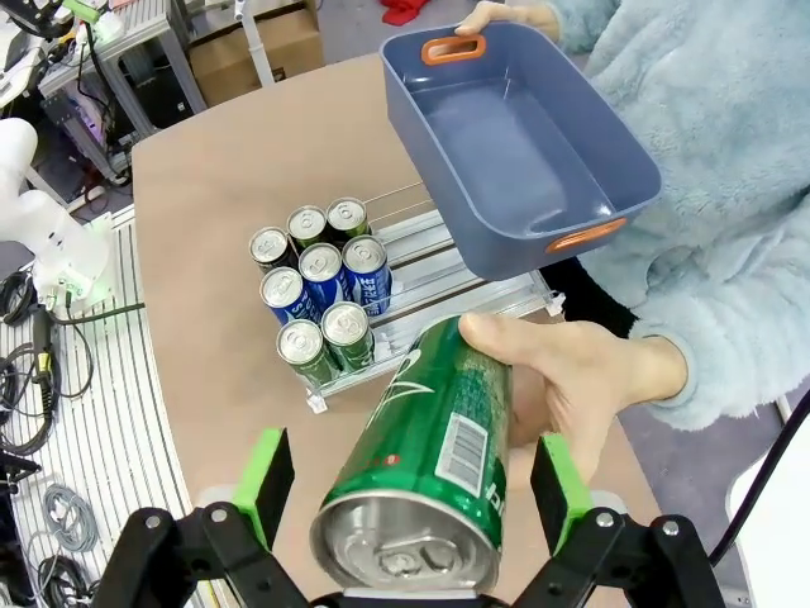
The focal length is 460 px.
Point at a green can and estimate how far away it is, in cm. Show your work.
Location: (299, 345)
Opposite edges: (287, 362), (325, 344)
Apparent size = √((325 - 287)² + (362 - 344)²) = 42 px
Real size ≈ 4.6 cm
Distance = focal length × real size / apparent size = 460 × 4.6 / 42 = 50.4 cm
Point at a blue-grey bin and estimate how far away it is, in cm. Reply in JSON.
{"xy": [533, 170], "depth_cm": 45.6}
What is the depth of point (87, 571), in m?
0.616
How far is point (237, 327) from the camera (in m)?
0.650
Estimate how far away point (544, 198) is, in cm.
44.3
